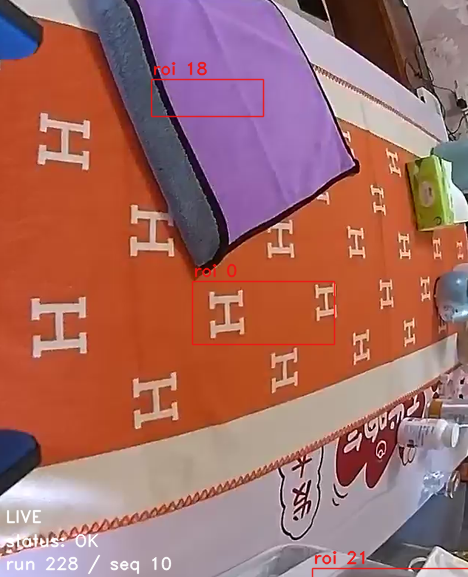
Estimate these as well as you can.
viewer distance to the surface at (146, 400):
0.378 meters
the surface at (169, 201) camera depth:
0.398 meters
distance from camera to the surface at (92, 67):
0.357 meters
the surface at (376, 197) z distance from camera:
0.704 meters
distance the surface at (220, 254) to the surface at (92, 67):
0.209 meters
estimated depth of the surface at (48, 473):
0.309 meters
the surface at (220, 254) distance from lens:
0.416 meters
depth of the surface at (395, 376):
0.713 meters
